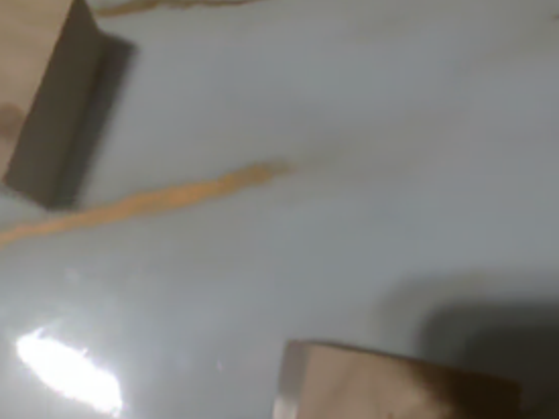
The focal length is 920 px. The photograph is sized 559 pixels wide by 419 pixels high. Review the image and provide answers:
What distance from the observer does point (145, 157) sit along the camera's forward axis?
25.5cm

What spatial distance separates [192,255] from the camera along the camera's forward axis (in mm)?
251

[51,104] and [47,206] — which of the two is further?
[47,206]

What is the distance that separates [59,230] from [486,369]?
12.2 centimetres

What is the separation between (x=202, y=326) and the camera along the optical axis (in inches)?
9.76

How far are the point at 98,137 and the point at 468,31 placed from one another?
4.27 inches

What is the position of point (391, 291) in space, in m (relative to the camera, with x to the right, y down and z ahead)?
(0.031, 0.023, 0.251)

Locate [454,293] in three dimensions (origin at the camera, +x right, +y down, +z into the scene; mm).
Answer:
(48, 23, 252)

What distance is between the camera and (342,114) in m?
0.26

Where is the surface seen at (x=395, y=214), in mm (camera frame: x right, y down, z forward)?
(32, 1, 255)

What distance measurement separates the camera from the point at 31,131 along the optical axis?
0.21 metres

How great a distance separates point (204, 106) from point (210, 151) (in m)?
0.01

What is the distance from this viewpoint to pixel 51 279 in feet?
0.81

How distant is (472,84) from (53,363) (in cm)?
13.9

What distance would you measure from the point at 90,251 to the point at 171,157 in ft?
0.11

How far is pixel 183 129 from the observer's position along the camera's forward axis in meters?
0.26

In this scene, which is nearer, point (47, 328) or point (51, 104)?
point (51, 104)

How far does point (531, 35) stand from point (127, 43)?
11.4 cm

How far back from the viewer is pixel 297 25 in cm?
26.3

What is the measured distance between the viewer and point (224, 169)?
0.26 meters
